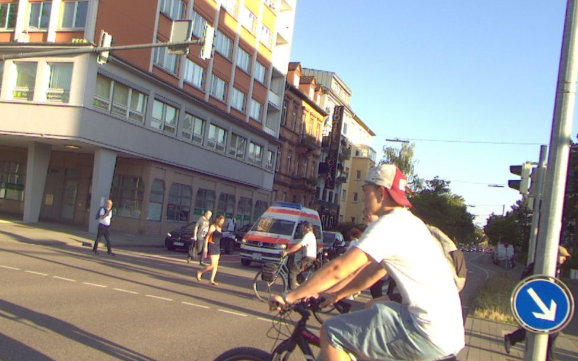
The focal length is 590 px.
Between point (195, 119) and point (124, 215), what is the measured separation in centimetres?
737

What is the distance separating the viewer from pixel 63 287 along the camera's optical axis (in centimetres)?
940

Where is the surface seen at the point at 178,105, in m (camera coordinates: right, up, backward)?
(-6.41, 4.16, -33.23)

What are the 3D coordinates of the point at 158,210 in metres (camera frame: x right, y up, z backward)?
(-7.56, -1.63, -32.95)

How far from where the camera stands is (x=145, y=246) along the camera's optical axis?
85.0 feet

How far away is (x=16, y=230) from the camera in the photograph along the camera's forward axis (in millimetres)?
23078

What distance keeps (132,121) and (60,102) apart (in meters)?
4.02

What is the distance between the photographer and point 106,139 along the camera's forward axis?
88.8 ft

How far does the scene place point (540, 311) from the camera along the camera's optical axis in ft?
24.1

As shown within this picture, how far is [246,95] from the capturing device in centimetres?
4341

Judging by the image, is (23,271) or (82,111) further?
(82,111)

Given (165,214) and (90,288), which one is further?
(165,214)

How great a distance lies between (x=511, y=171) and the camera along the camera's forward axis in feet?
37.4

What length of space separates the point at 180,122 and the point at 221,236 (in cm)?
2113

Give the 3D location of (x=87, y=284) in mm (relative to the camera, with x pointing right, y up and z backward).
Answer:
(-3722, -1838, -10396)

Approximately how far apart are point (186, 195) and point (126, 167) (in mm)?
4858

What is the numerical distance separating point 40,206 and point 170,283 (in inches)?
782

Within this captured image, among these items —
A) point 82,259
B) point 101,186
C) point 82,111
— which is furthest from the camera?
point 101,186

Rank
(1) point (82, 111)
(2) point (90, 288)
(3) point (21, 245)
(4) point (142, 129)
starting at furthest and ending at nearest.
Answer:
(4) point (142, 129) → (1) point (82, 111) → (3) point (21, 245) → (2) point (90, 288)

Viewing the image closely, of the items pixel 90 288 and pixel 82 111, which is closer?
pixel 90 288

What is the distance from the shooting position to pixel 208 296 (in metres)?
11.2

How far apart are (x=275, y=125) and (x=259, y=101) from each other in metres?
4.56

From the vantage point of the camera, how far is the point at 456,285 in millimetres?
2883
